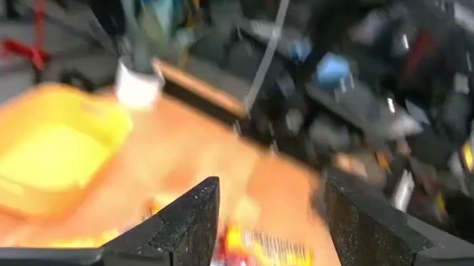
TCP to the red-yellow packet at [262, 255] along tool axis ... 21.1 centimetres
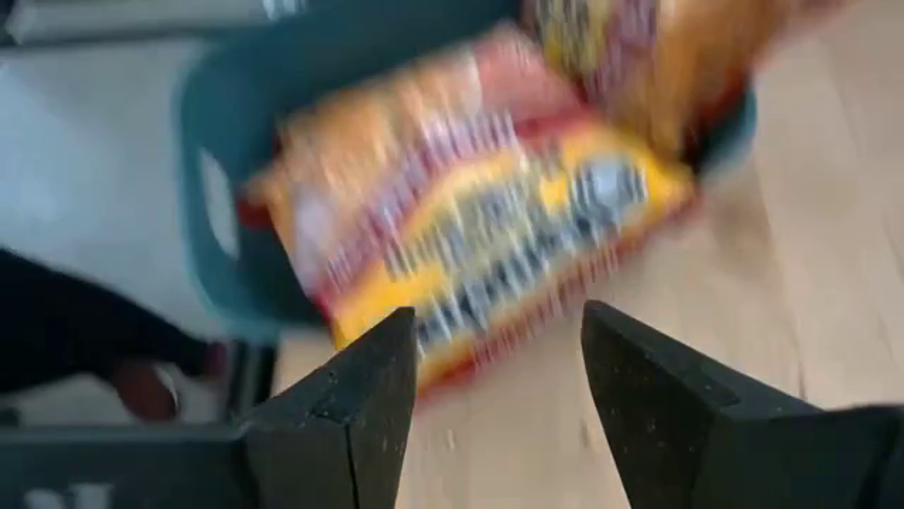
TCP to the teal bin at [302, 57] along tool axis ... 14.6 centimetres
